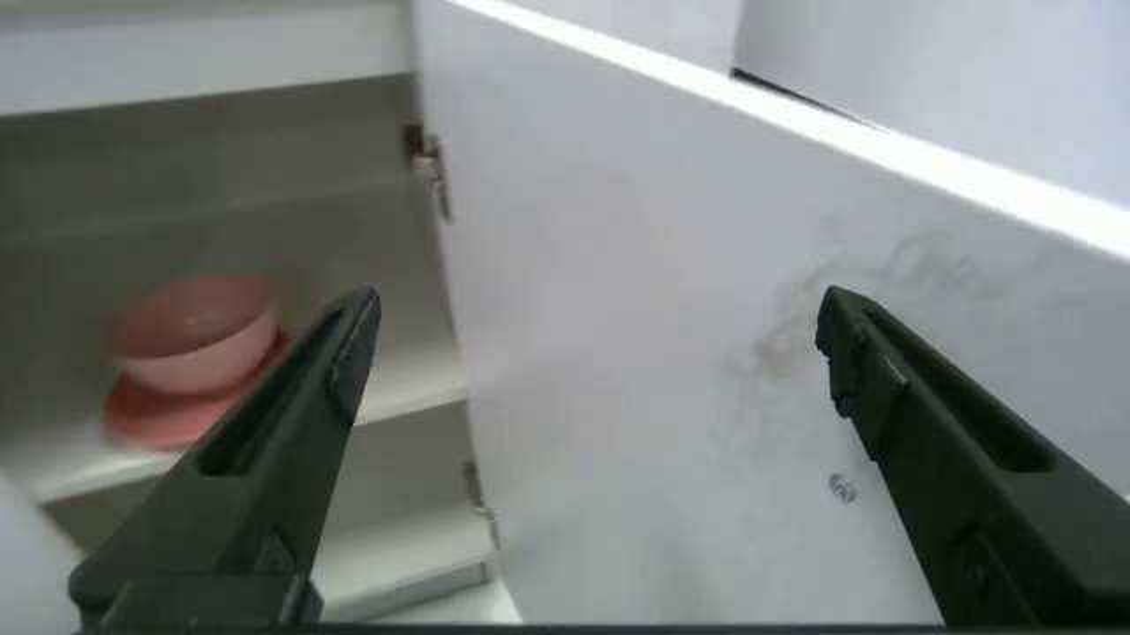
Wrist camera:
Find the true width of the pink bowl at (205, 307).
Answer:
14.2 cm
